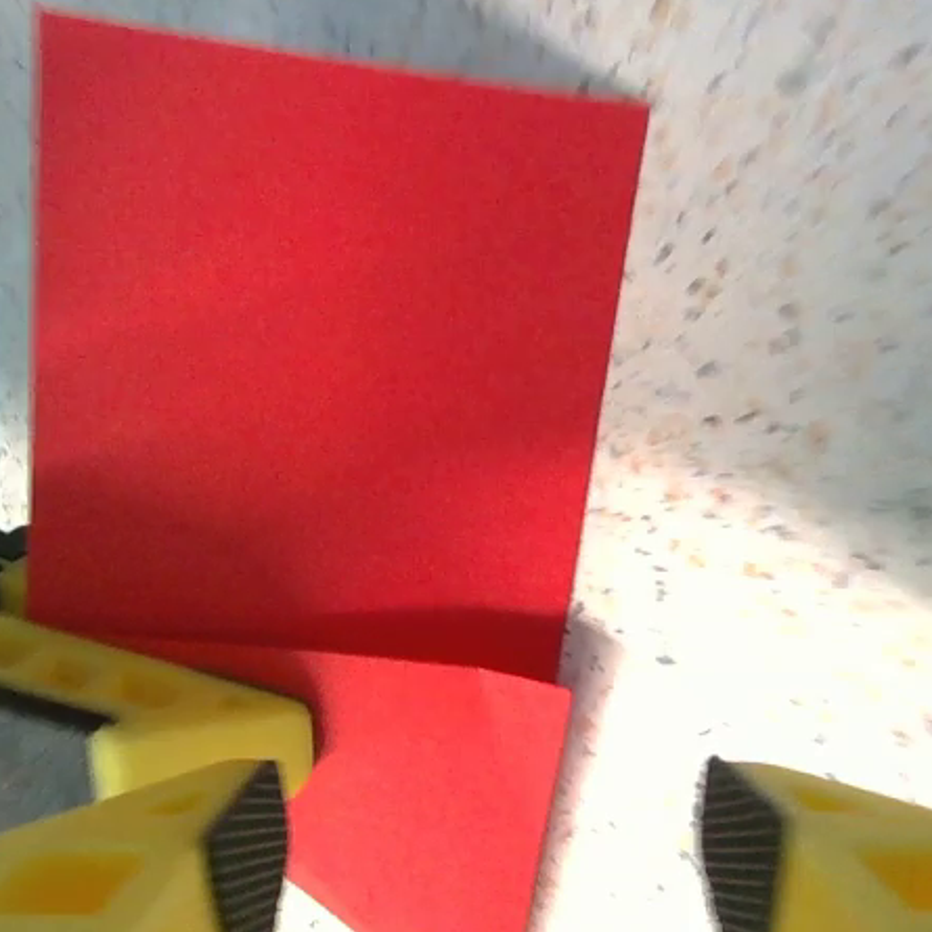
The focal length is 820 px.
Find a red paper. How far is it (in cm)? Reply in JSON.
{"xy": [327, 279], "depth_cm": 13.3}
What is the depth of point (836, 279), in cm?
11.9
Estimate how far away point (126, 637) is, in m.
0.142
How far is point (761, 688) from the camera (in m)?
0.134
